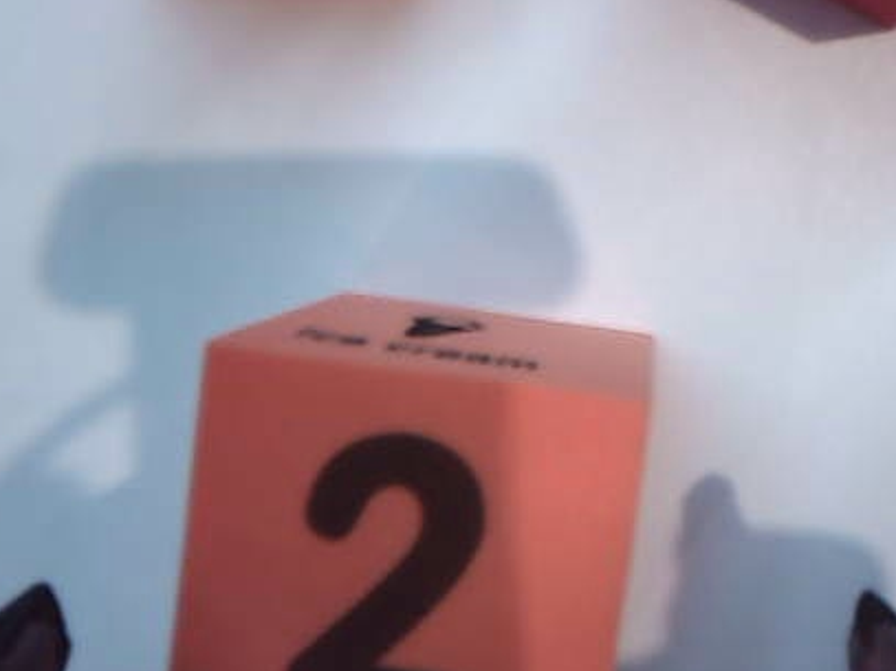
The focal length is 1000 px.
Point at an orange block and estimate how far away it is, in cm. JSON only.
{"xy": [419, 476], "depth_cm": 10.8}
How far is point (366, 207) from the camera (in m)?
0.160
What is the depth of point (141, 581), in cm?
16.5
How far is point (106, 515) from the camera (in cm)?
16.5
